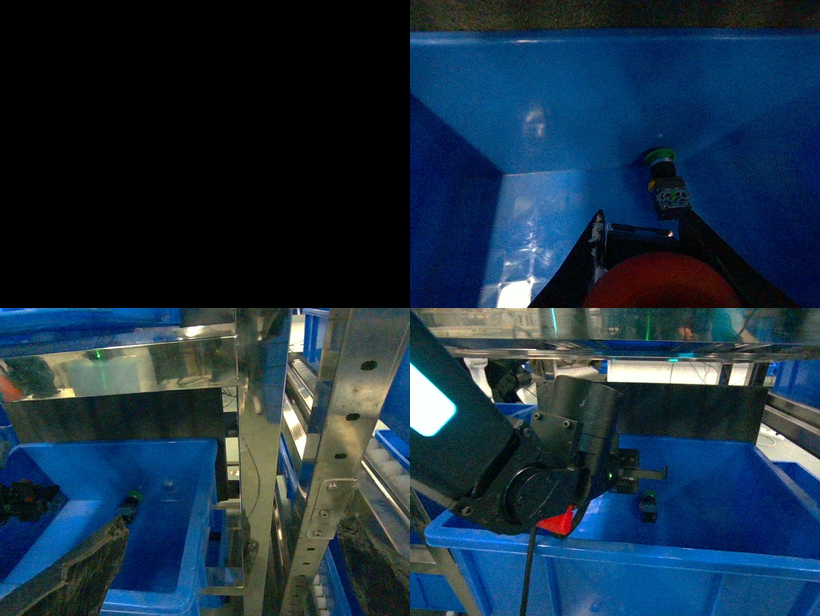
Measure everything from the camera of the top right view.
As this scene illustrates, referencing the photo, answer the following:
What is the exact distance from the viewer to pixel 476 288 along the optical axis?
0.237m

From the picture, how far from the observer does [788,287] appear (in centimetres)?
26.0

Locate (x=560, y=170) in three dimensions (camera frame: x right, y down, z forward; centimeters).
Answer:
(-7.2, 1.4, 31.3)

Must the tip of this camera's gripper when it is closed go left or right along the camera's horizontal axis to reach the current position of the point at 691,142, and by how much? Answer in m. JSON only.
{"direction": "right", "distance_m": 0.069}

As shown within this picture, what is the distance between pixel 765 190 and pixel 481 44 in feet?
1.090

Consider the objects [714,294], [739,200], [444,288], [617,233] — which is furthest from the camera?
[739,200]

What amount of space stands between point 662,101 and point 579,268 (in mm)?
189

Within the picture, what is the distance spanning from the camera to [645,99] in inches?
8.99

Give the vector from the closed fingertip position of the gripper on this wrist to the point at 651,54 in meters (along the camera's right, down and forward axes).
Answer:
(0.014, -0.100, 0.092)

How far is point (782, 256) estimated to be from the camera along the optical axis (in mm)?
277

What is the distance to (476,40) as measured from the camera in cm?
17.2

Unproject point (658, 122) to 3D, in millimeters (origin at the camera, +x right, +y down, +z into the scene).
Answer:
(38, -35, 255)

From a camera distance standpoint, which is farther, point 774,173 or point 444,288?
point 774,173

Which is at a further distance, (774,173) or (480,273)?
(774,173)

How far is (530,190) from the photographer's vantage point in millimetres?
301

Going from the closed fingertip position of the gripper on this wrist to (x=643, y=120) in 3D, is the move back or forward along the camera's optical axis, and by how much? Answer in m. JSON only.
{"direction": "forward", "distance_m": 0.150}

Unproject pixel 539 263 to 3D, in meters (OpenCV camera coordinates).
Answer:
(-0.079, 0.102, 0.253)

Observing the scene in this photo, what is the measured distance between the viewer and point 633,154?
0.970ft

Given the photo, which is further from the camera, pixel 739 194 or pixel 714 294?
pixel 739 194

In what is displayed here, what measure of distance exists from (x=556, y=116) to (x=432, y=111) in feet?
0.321

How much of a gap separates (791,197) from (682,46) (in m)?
0.247

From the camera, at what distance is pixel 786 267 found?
0.271 m

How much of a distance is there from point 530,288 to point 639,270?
0.717 ft

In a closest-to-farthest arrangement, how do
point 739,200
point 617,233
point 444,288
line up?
point 617,233 → point 444,288 → point 739,200

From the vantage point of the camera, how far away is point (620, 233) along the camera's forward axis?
0.093 metres

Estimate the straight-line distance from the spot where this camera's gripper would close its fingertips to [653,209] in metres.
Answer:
0.200

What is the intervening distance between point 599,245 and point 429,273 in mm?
245
